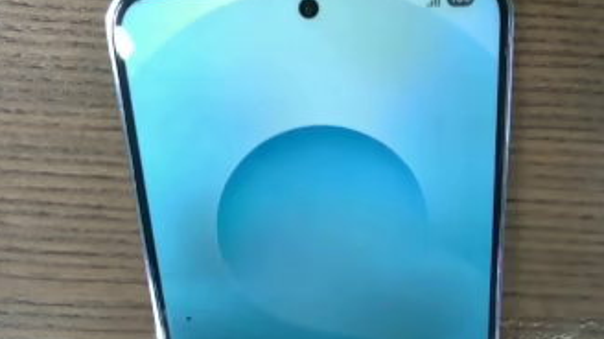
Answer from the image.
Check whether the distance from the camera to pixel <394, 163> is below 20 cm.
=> Yes.
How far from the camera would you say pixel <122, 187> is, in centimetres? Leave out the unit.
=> 12.8
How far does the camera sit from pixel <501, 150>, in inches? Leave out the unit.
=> 4.6
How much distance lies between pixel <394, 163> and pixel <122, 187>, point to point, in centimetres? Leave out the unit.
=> 5.7
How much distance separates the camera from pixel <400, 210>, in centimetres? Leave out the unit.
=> 11.8
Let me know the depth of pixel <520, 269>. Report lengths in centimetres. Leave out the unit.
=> 13.0
